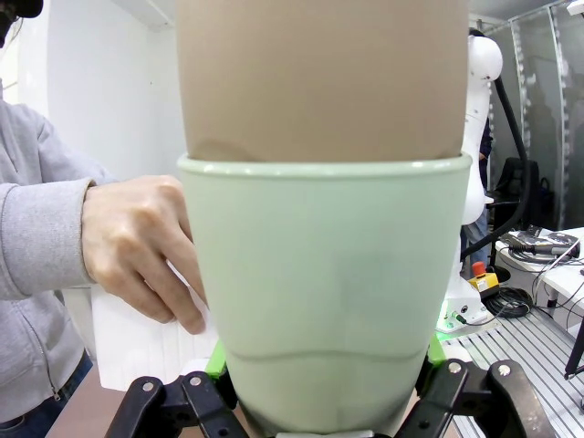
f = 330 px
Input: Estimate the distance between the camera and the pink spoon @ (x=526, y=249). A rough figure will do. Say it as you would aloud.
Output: not found
